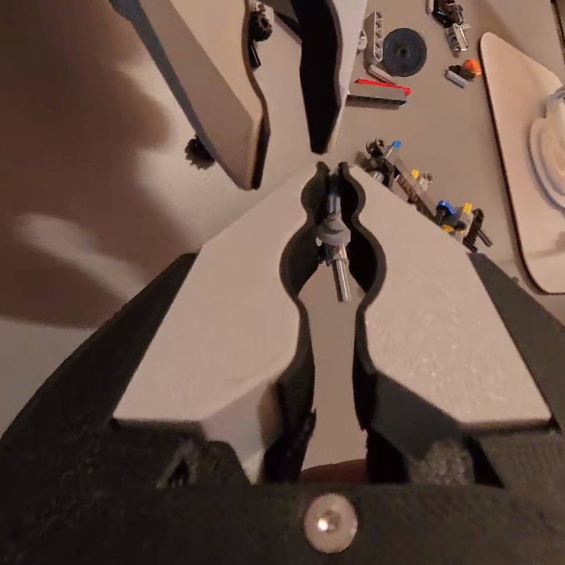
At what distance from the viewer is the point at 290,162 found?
208 mm

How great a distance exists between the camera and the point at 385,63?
0.841ft

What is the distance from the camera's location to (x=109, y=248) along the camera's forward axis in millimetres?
160

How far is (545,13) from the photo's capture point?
0.443 metres

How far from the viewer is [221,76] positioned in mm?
100

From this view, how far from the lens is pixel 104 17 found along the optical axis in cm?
16.7

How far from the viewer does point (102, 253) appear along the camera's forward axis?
159mm

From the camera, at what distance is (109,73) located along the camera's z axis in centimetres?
16.6

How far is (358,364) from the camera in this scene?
76 millimetres
